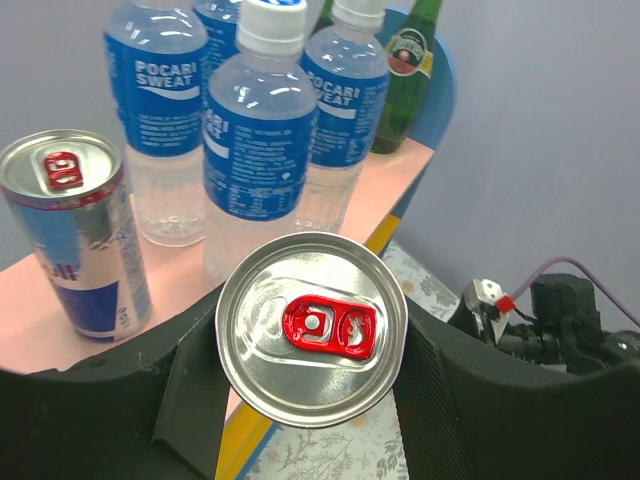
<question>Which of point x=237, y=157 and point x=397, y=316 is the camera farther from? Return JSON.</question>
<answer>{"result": "point x=237, y=157"}</answer>
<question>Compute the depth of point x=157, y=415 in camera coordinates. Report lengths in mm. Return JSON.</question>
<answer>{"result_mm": 71}</answer>
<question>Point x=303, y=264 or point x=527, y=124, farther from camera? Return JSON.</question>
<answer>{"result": "point x=527, y=124"}</answer>
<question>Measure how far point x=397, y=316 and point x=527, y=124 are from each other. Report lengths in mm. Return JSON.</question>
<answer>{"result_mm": 704}</answer>
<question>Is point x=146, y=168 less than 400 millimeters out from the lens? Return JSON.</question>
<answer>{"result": true}</answer>
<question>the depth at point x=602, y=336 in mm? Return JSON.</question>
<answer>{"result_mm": 471}</answer>
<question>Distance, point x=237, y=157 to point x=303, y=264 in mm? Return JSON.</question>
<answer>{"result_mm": 111}</answer>
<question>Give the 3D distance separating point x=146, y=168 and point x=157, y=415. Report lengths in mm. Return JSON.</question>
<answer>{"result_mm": 230}</answer>
